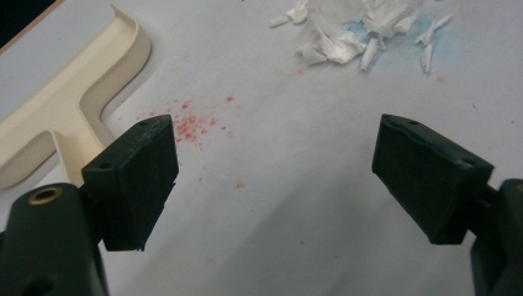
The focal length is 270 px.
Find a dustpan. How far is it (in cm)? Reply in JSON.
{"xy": [68, 116], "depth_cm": 21.5}
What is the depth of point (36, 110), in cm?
23.7
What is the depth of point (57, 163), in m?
0.192
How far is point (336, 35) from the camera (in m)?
0.152
